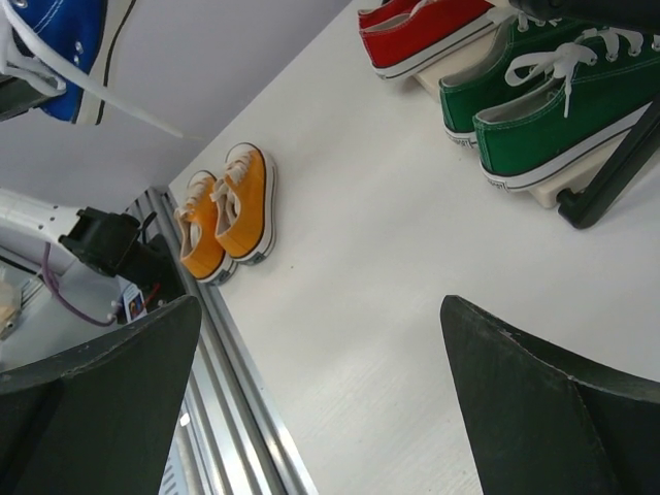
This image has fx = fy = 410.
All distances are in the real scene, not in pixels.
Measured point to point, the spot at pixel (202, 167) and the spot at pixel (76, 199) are 29.0cm apart.
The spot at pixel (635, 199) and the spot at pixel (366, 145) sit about 32.7cm from each other.
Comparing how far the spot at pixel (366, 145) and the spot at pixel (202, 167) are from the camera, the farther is the spot at pixel (202, 167).
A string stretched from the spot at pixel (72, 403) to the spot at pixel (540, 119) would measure 36.1cm.
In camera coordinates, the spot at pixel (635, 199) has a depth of 33.8cm.
